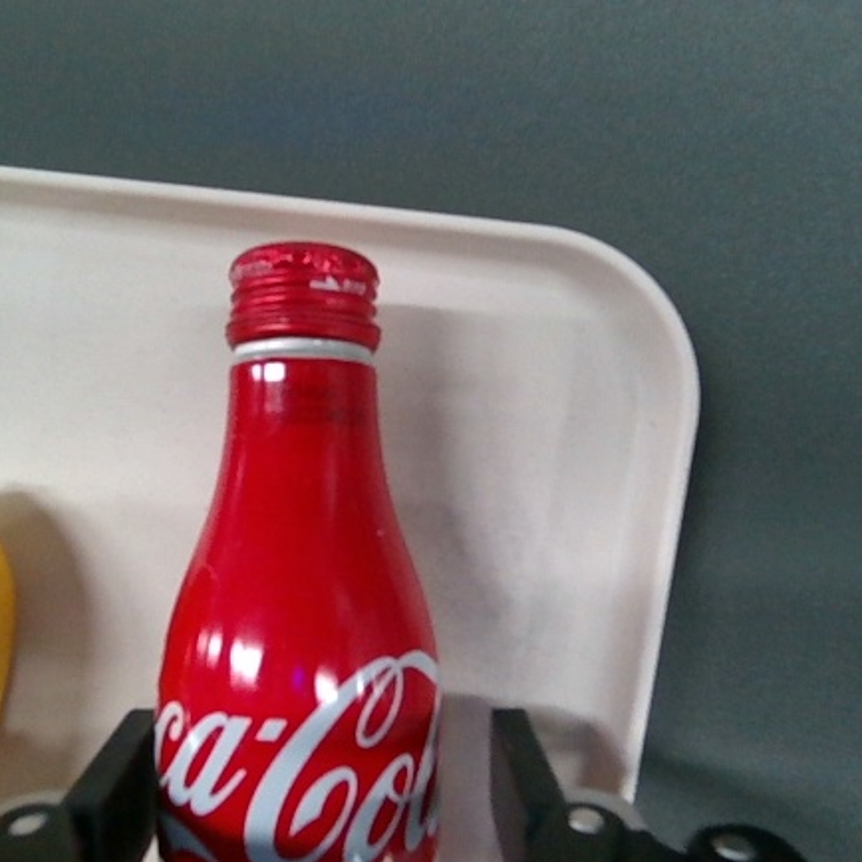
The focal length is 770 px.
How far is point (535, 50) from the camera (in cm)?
17.8
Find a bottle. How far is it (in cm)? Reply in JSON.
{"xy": [298, 710], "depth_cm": 11.6}
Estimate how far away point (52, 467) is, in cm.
18.8
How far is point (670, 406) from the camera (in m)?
0.17
